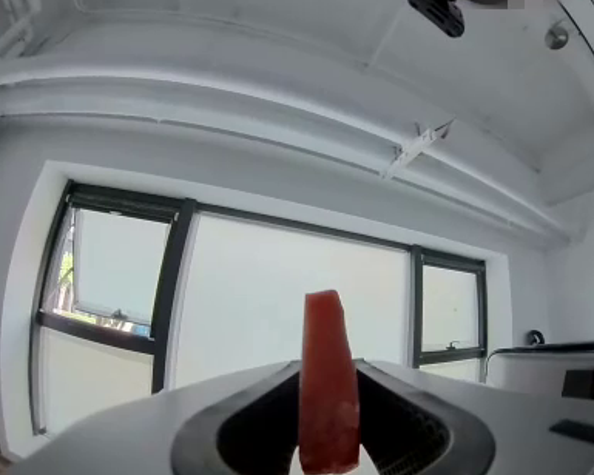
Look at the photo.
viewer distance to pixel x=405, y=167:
110 centimetres
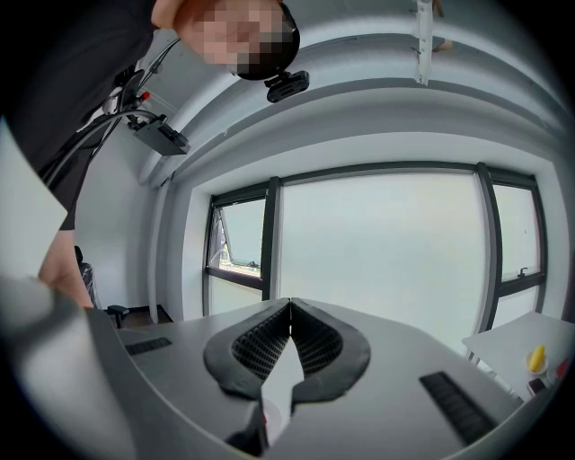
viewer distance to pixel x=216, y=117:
66 centimetres
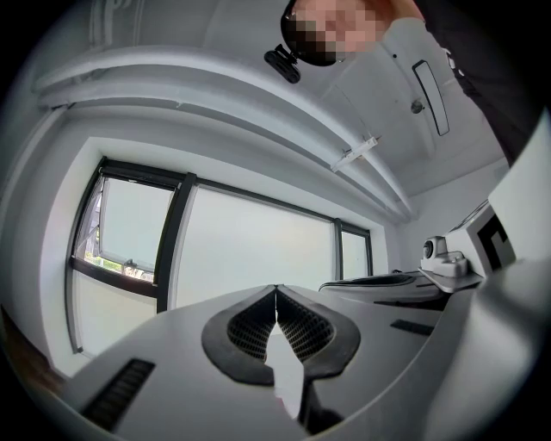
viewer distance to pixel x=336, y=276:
138 centimetres
